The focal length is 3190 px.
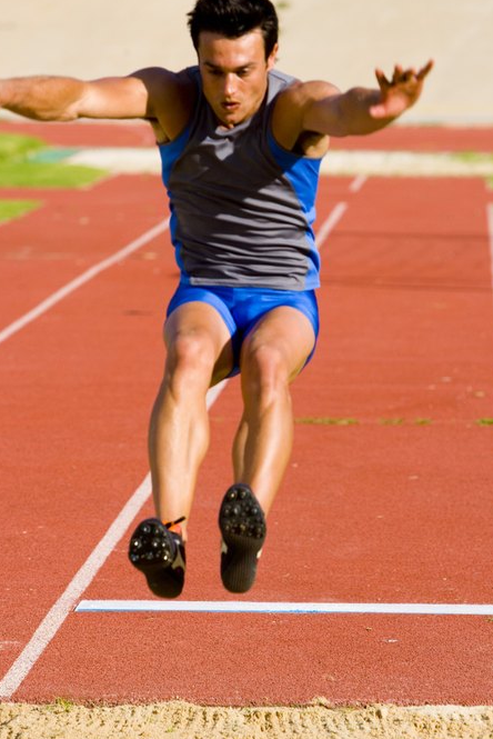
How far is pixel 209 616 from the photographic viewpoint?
13.2 m

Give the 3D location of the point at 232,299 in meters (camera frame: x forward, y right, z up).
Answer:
(11.37, -0.05, 0.25)

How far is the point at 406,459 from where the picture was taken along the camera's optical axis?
18.1m

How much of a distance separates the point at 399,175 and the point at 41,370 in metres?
24.0

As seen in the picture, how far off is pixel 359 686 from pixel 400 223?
25520mm

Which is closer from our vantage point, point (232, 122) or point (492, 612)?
point (232, 122)

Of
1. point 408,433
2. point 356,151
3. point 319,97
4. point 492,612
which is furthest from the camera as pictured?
point 356,151

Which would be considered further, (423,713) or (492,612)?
(492,612)

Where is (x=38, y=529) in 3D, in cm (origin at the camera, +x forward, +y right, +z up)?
(1554, -101, -78)

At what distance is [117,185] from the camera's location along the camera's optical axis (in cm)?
4452

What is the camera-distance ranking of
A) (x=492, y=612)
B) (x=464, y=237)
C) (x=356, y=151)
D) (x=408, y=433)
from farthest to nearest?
(x=356, y=151), (x=464, y=237), (x=408, y=433), (x=492, y=612)

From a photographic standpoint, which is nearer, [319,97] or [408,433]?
[319,97]

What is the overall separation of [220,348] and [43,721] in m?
1.42

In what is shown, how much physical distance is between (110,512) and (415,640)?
12.1ft

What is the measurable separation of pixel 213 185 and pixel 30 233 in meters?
24.7

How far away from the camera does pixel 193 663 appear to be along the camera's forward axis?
1210cm

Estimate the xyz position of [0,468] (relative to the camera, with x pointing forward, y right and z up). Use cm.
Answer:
(1781, -137, -55)

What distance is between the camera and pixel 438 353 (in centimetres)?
2380

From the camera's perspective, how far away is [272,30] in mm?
10937

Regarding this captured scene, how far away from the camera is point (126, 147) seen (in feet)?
178

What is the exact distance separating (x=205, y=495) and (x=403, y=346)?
7897 millimetres

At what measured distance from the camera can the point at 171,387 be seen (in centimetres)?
1064

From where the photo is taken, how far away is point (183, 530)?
1041 centimetres
